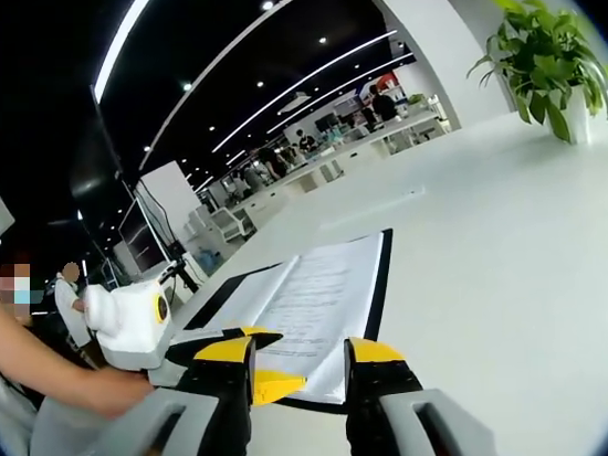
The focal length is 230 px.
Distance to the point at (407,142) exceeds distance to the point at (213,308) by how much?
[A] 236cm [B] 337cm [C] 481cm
B
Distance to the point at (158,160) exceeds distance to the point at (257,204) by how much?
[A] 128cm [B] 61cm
A
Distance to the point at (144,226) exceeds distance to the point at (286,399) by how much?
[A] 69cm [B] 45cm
B
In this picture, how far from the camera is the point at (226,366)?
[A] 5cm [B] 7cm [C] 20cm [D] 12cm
B
